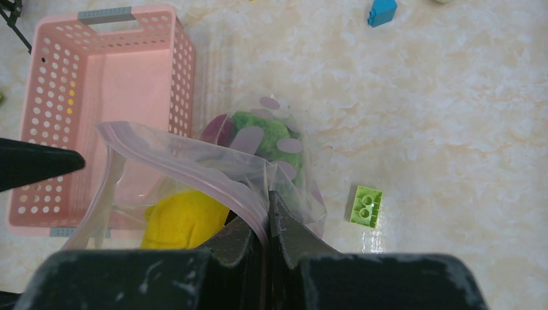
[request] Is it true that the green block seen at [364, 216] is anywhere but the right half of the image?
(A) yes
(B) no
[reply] B
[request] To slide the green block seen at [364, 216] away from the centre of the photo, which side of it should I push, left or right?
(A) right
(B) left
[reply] B
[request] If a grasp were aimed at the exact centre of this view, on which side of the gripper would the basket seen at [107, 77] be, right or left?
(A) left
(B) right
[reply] A
